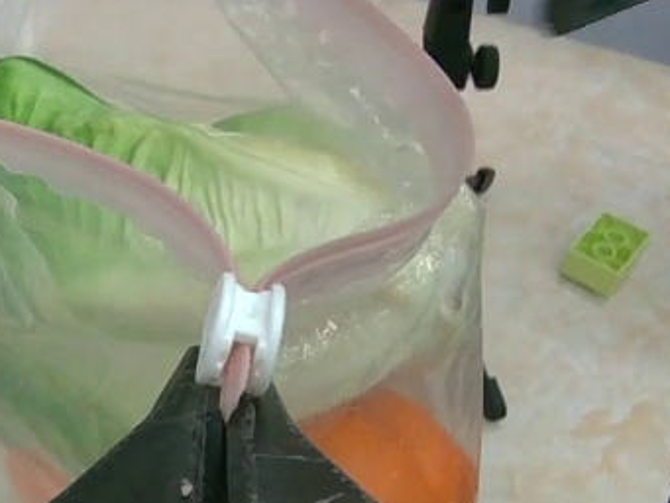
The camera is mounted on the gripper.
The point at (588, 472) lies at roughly 0.442 m from the camera.
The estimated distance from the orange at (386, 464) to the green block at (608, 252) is 0.386 m.
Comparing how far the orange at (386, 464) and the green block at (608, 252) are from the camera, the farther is the green block.
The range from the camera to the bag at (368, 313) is 0.165 m.
